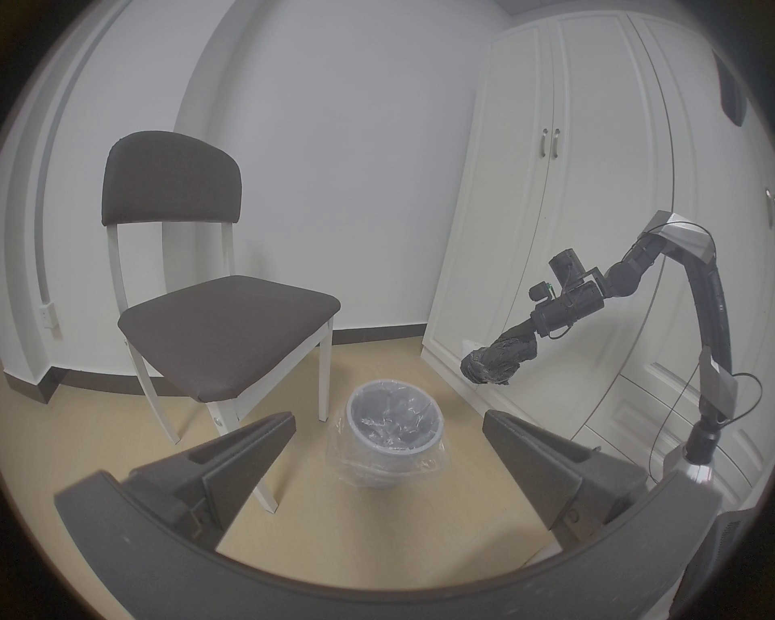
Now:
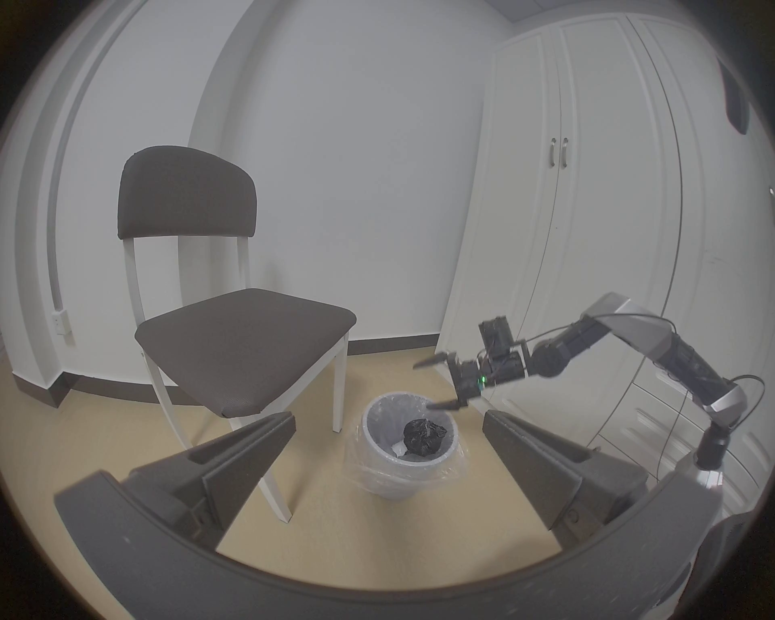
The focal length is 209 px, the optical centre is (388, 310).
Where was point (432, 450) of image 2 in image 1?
[416, 440]
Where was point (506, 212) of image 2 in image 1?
[495, 203]
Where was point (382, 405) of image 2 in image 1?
[366, 394]
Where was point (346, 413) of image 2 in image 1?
[331, 403]
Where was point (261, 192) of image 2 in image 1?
[247, 178]
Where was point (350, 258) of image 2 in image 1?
[337, 246]
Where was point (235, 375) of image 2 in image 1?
[213, 359]
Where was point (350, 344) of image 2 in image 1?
[335, 333]
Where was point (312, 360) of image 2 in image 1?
[293, 345]
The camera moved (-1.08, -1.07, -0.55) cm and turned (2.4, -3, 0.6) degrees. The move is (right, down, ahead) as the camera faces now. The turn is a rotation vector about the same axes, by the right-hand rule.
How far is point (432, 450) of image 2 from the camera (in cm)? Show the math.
In image 1: (416, 440)
Lens distortion: too large to triangulate
Depth ≈ 42.2 cm
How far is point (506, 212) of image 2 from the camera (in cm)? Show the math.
In image 1: (495, 203)
Lens distortion: too large to triangulate
Depth ≈ 69.0 cm
